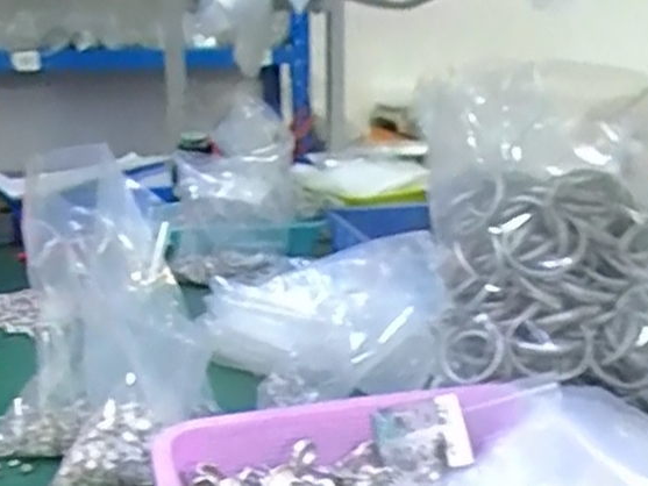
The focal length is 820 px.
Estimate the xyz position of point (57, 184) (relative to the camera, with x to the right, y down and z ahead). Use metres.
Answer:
(-0.473, -0.104, 1.470)

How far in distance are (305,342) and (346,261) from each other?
190 mm

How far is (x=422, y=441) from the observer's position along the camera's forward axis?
627mm

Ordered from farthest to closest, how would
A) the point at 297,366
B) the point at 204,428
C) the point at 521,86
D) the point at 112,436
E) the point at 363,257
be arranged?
the point at 363,257 → the point at 297,366 → the point at 521,86 → the point at 112,436 → the point at 204,428

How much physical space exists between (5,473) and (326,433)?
272 millimetres

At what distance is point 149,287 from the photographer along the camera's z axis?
0.754 meters

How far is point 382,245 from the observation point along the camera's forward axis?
101.4cm

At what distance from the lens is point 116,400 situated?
678 millimetres

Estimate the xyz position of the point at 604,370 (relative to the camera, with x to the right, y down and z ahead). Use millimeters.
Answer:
(235, 107, 689)

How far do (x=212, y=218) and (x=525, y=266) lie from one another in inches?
25.51

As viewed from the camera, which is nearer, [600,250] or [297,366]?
[600,250]

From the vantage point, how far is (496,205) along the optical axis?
0.714 m

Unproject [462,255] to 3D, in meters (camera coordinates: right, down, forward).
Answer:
(0.124, 0.011, 0.738)

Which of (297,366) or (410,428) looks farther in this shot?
(297,366)

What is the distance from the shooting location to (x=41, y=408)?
713mm

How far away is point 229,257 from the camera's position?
1.198 meters

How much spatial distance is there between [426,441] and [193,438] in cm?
17.8

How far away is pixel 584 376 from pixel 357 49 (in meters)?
1.588

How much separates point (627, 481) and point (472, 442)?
0.136 m

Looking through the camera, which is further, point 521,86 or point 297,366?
point 297,366

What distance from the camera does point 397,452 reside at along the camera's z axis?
2.031ft

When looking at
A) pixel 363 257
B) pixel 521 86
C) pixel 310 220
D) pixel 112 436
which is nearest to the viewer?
pixel 112 436

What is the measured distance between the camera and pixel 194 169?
1302 millimetres
